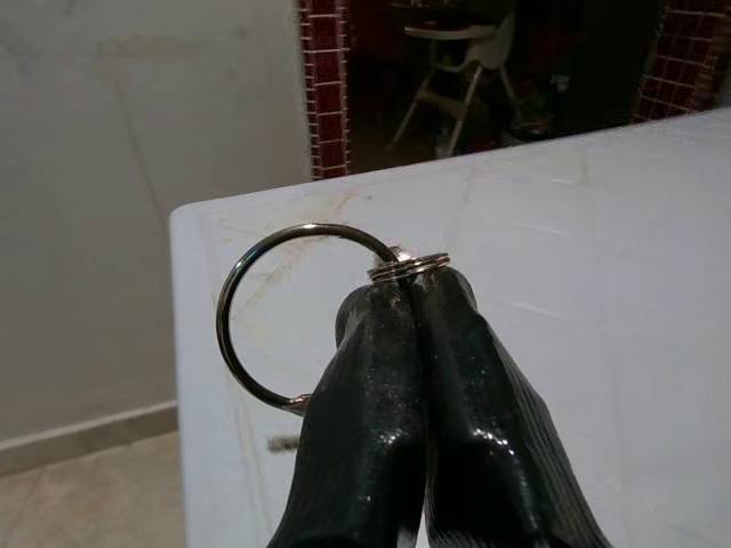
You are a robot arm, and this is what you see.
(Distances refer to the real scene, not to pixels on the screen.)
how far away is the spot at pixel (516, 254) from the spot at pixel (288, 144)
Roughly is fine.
23 inches

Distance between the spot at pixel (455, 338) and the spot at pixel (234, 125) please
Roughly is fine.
32 inches

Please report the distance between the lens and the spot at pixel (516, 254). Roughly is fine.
14 inches

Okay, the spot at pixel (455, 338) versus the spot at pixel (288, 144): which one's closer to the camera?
the spot at pixel (455, 338)

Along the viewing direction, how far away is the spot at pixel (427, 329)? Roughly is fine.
3 inches

